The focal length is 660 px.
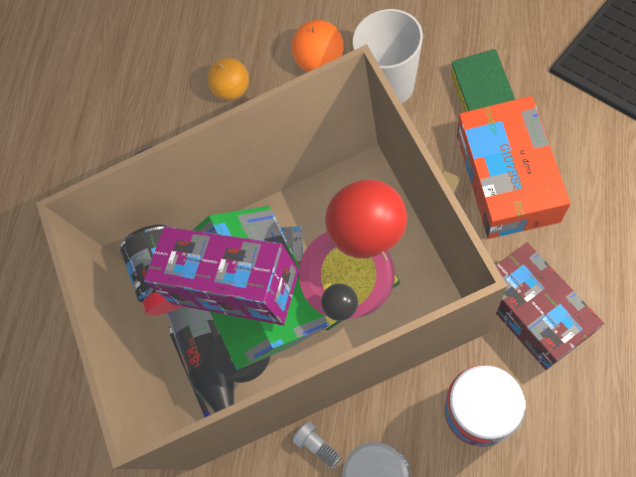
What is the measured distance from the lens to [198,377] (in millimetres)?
795

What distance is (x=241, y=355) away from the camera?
721mm

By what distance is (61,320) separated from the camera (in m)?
0.91

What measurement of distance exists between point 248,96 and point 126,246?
31.9 centimetres

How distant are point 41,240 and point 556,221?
2.332 ft

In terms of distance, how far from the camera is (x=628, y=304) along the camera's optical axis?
2.628 ft

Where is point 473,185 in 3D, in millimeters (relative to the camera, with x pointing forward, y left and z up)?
(865, -200, 69)

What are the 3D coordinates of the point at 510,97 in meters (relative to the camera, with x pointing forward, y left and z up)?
(0.877, -0.251, 0.184)

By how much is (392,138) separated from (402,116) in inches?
4.26

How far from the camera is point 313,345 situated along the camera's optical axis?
84.0 cm

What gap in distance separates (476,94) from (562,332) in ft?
1.10

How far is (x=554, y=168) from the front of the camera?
2.635 ft

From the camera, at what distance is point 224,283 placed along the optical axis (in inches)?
25.25

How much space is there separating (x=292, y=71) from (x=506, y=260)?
1.412 ft

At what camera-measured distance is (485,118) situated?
838 millimetres

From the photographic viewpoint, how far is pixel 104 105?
1.02 meters

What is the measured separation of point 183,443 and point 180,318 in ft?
0.69

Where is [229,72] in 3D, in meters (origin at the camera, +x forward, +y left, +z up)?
(0.935, 0.126, 0.235)
